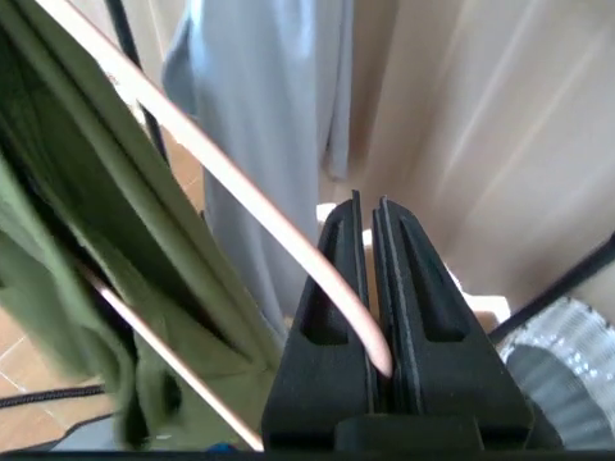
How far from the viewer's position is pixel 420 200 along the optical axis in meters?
1.032

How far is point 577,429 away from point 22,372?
4.009 ft

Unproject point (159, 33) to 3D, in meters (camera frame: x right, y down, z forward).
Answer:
(-0.341, -0.456, 0.988)

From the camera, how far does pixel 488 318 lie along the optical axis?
1.110 metres

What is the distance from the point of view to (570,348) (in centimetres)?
75.1

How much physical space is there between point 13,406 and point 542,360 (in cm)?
116.5

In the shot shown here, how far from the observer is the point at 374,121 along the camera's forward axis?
881 mm

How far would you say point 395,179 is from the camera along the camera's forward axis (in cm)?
105.6

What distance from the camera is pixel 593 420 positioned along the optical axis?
2.352 feet

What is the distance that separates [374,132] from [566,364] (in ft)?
2.001

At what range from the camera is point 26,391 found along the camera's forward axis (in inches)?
40.01

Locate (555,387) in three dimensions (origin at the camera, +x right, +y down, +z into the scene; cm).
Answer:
(49.4, 31.3, 79.1)

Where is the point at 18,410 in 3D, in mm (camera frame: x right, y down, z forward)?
(-656, 411, 991)

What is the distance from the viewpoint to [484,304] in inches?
43.81

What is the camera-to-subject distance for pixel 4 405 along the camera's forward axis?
0.996m
